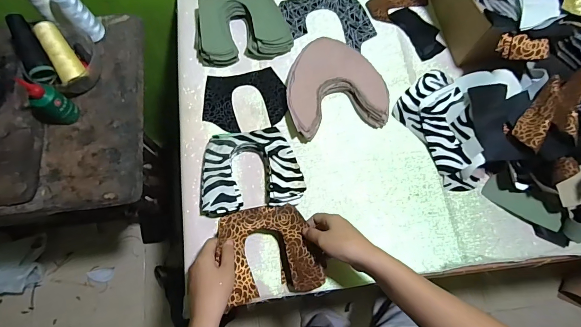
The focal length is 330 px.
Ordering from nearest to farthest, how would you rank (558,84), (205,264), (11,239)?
(205,264), (558,84), (11,239)

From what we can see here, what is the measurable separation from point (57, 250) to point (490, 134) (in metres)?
1.360

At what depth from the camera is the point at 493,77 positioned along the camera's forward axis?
0.529 m

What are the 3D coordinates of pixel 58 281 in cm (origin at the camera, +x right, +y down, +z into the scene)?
(-83.2, 42.1, 119.4)

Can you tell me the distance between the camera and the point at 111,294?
3.890ft

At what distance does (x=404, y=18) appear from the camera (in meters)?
0.649

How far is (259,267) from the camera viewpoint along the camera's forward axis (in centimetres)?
53.3

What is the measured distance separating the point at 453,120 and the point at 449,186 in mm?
111

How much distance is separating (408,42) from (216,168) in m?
0.430

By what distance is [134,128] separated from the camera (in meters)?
0.606

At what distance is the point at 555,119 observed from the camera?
0.480 m

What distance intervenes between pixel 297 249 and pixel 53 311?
1144 millimetres

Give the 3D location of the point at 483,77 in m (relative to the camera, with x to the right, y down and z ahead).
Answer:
(0.312, -0.139, 0.538)

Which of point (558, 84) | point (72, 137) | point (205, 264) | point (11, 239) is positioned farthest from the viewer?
point (11, 239)

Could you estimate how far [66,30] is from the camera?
0.611 m

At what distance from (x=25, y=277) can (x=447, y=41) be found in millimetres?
1433

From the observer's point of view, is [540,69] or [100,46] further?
[100,46]

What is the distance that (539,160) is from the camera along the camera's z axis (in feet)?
1.611

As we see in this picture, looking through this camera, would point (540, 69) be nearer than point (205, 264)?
No

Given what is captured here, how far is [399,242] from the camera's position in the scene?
0.536 m

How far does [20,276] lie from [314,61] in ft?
3.980

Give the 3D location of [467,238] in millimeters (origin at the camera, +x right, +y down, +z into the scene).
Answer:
(283, 119, 533)

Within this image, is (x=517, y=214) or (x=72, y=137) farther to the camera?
(x=72, y=137)
